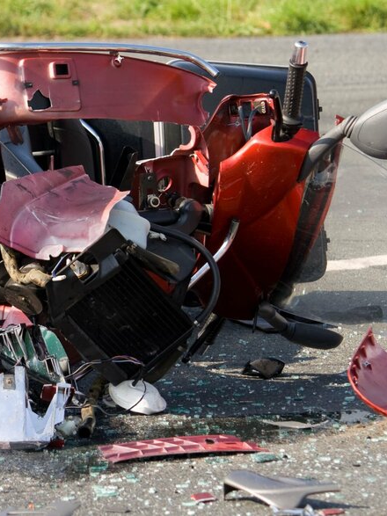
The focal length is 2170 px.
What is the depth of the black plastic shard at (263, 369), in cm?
1009.4
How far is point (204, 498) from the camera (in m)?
7.12
